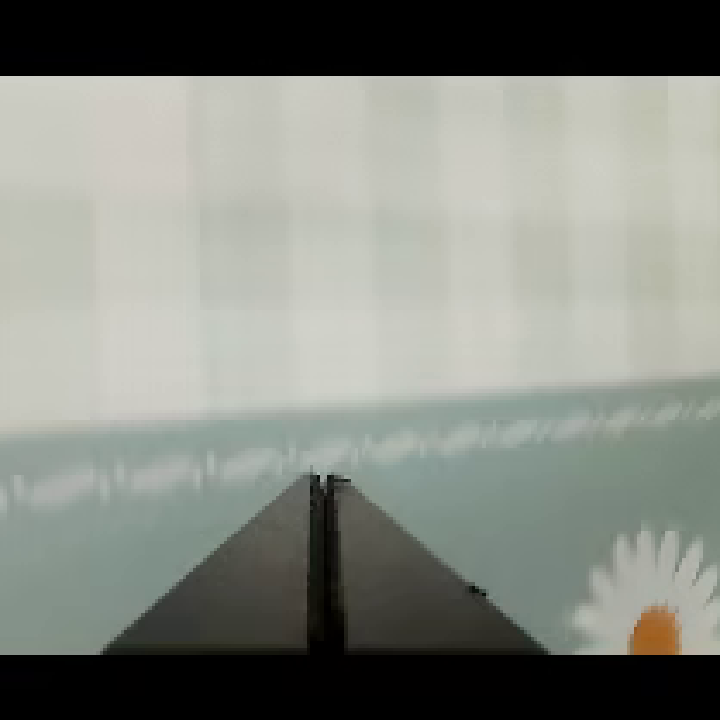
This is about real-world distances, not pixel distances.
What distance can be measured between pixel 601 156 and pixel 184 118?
0.747 ft

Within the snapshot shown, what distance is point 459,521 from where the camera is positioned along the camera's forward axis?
37.6 cm

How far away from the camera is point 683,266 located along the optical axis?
1.540 ft

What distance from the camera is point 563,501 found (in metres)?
0.41

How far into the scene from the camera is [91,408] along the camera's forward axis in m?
0.30

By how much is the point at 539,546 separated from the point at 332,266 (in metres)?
0.17

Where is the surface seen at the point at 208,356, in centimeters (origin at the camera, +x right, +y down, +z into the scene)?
(-5.9, -0.1, 32.1)

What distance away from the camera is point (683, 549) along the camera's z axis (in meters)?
0.45

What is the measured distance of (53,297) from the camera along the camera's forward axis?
11.51 inches

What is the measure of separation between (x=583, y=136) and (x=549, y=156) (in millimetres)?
28

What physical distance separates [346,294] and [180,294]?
2.88 inches

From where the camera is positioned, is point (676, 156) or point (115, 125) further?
point (676, 156)

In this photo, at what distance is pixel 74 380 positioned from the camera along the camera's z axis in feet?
0.97

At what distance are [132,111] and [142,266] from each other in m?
0.06

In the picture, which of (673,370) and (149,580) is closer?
(149,580)

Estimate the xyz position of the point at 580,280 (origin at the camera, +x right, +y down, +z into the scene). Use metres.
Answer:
(0.113, -0.041, 0.427)

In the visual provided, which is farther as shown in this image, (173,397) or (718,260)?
(718,260)

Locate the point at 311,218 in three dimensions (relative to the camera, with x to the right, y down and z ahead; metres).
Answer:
(-0.020, -0.059, 0.348)

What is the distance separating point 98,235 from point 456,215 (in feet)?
0.55

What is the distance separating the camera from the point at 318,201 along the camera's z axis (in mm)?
350

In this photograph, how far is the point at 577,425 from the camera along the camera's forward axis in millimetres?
418
